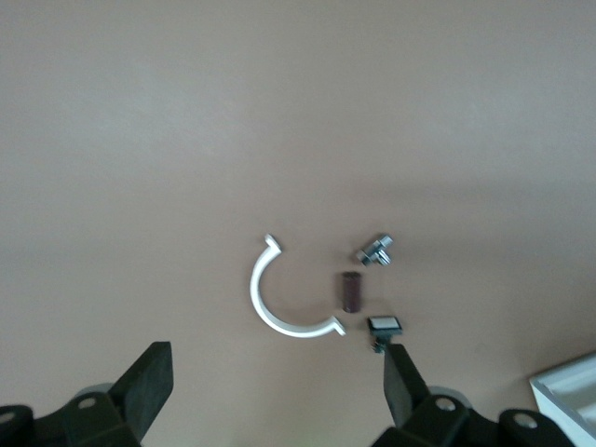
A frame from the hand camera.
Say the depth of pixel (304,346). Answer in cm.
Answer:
approx. 60.9 cm
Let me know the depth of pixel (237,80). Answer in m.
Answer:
approx. 0.518 m
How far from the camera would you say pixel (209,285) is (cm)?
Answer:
approx. 58.1 cm
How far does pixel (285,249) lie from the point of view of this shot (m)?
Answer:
approx. 0.572 m
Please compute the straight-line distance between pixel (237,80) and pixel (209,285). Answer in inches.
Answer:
approx. 12.4 in
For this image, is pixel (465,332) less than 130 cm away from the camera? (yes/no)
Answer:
yes
